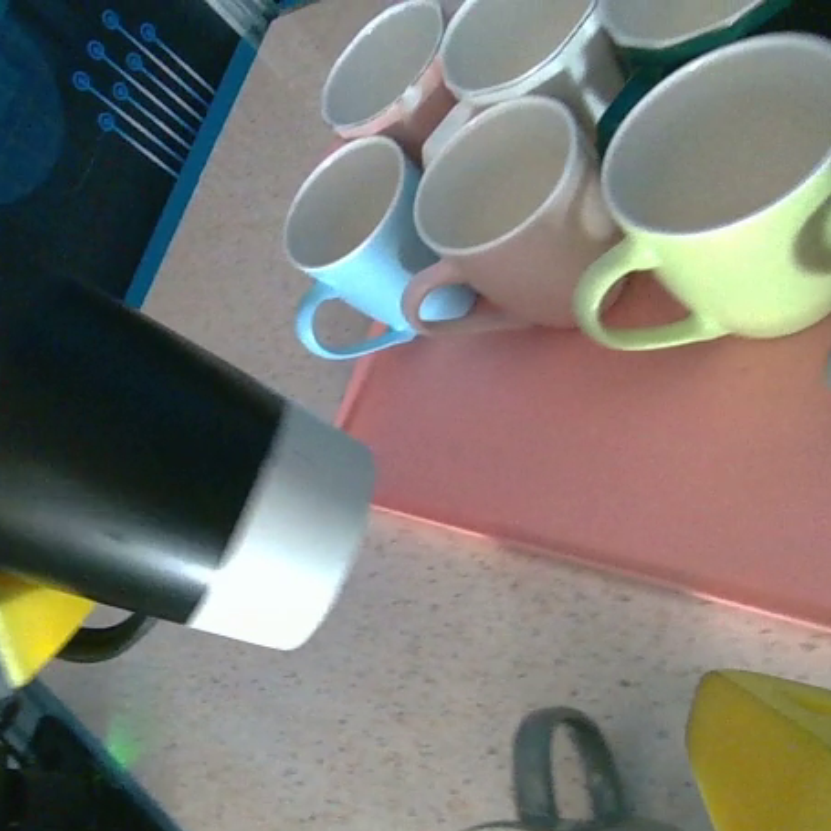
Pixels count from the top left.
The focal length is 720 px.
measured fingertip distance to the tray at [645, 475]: 28.0 centimeters.
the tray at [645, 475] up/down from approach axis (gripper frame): Down by 8.6 centimeters.
